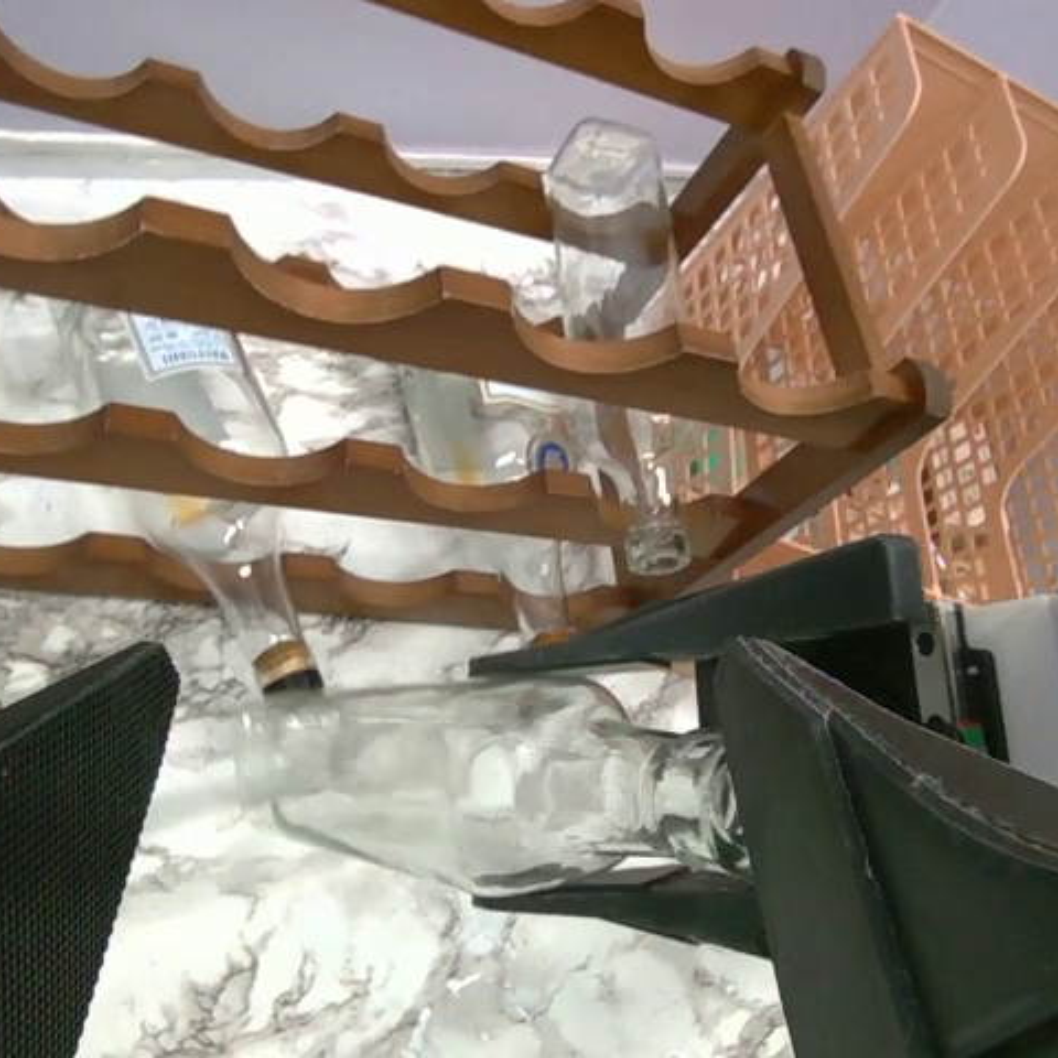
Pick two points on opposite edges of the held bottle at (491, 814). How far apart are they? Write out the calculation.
Physical size ≈ 5.7 cm
Endpoints: (483, 678), (496, 896)
Apparent size = √((496 − 483)² + (896 − 678)²) = 218 px
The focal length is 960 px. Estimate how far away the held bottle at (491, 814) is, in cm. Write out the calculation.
Distance from the camera = focal length × physical size ÷ apparent size = 960 × 5.7 ÷ 218 = 25.1 cm
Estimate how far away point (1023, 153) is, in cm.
55.5
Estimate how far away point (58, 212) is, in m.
0.579
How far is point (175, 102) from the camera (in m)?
0.466
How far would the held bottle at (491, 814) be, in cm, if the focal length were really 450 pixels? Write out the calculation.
Distance from the camera = focal length × physical size ÷ apparent size = 450 × 5.7 ÷ 218 = 11.8 cm
